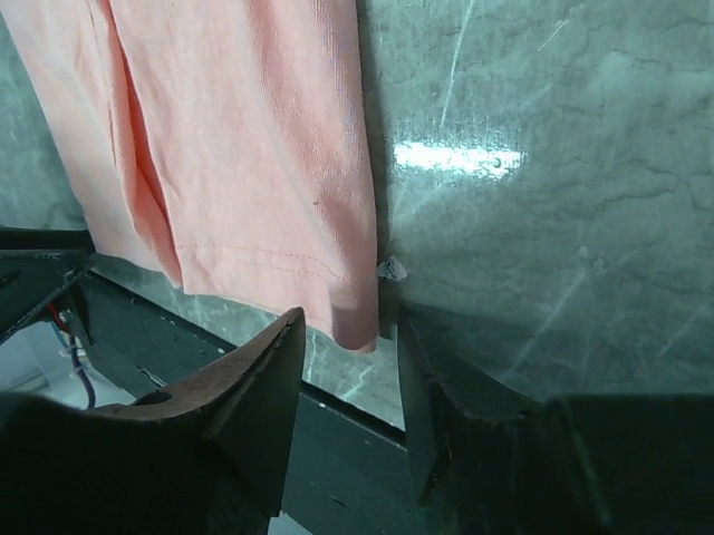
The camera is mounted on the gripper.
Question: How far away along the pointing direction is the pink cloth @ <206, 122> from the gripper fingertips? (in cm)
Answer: 6.9 cm

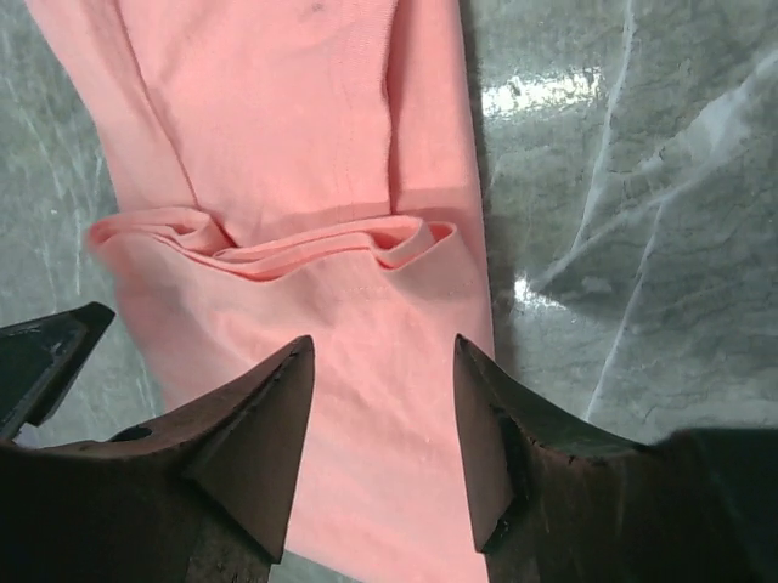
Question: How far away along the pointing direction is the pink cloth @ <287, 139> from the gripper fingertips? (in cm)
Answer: 9.2 cm

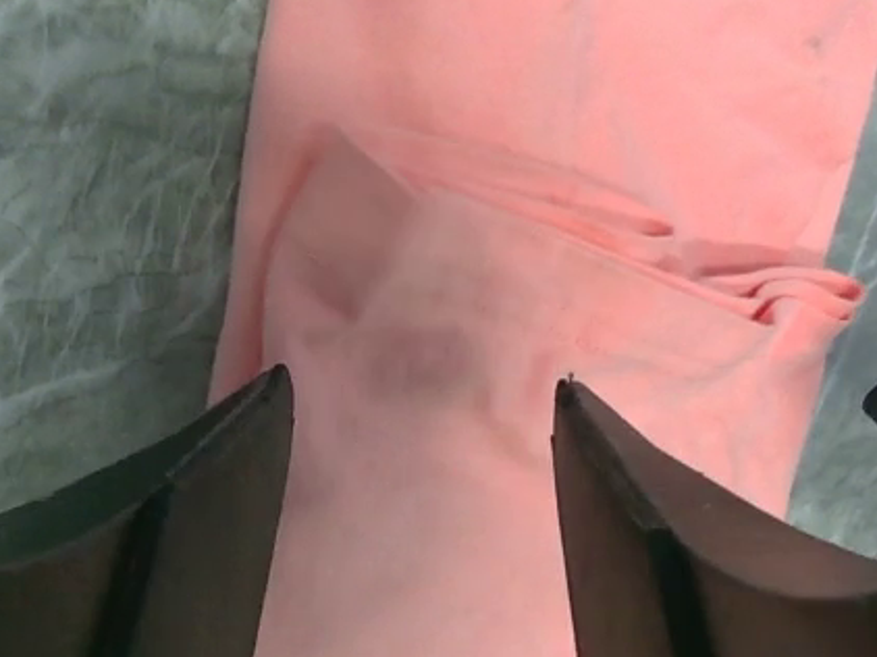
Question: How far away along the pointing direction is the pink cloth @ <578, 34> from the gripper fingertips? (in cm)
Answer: 9.9 cm

